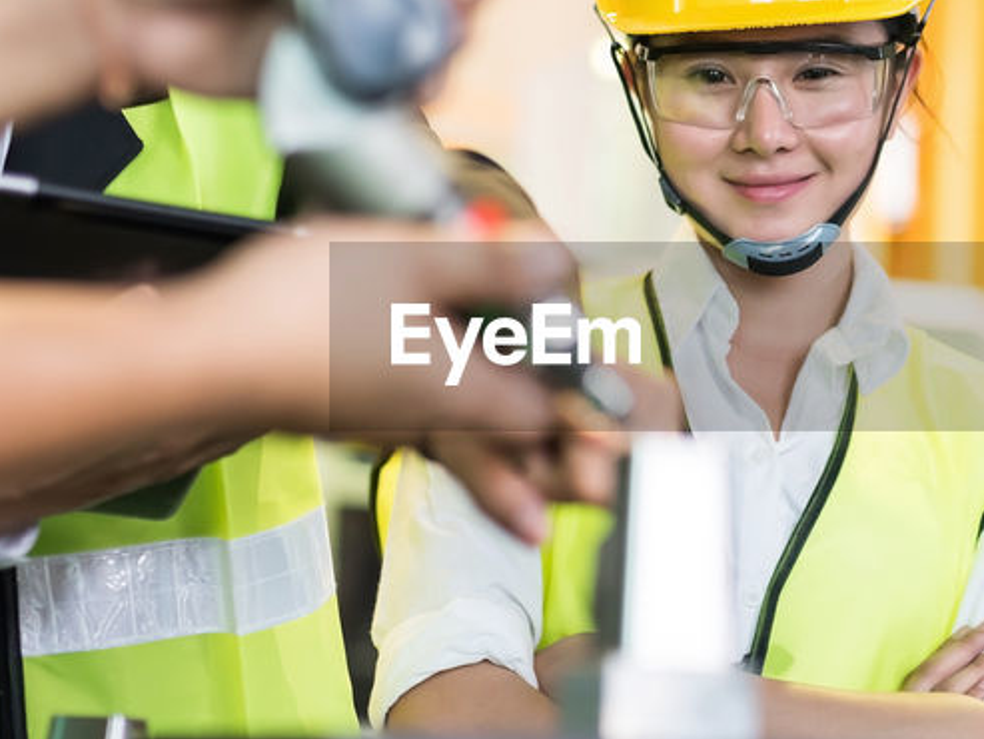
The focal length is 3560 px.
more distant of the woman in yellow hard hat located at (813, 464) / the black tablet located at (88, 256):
The woman in yellow hard hat.
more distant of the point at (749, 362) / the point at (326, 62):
The point at (749, 362).
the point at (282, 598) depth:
6.9 ft.
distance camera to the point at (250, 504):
6.9 ft.
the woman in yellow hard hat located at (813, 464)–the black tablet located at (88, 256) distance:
2.3 ft.
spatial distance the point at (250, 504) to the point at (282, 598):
0.2 ft.
